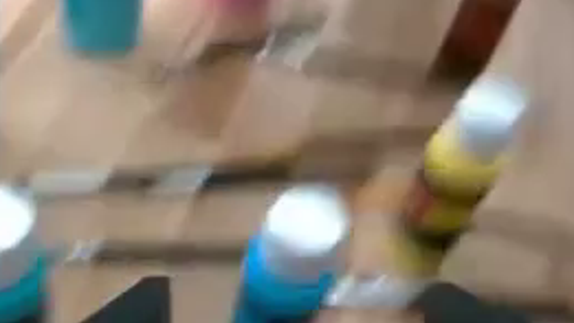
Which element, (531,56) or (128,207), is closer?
(128,207)

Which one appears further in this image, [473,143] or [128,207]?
[128,207]

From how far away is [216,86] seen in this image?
1.413 ft

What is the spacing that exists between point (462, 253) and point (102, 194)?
0.189 meters

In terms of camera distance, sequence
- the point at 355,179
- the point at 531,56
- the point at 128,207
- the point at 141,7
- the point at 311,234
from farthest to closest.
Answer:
the point at 531,56 > the point at 141,7 > the point at 355,179 > the point at 128,207 > the point at 311,234

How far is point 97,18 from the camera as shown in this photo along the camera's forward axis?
415 mm

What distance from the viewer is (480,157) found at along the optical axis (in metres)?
0.321

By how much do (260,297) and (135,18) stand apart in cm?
23.2

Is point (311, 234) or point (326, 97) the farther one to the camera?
point (326, 97)

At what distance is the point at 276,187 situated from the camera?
1.259 ft

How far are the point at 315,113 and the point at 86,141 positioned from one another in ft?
0.447

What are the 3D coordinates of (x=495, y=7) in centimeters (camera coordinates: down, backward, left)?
(-9.4, -45.3, -12.7)

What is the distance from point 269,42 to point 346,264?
0.176 meters

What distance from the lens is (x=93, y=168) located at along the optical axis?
14.47 inches

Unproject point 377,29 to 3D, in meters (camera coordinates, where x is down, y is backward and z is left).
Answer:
(-0.091, -0.505, -0.061)

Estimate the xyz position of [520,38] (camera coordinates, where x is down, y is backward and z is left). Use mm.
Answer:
(-88, -529, -166)

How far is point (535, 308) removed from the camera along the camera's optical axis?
36.2 centimetres

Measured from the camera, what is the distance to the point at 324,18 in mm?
501

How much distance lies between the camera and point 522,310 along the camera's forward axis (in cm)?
35.9

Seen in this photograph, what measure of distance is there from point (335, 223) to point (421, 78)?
24.6cm

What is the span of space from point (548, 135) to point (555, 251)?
9.4cm

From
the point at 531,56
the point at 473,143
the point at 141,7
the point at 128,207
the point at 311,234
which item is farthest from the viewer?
the point at 531,56

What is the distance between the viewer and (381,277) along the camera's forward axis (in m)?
0.355
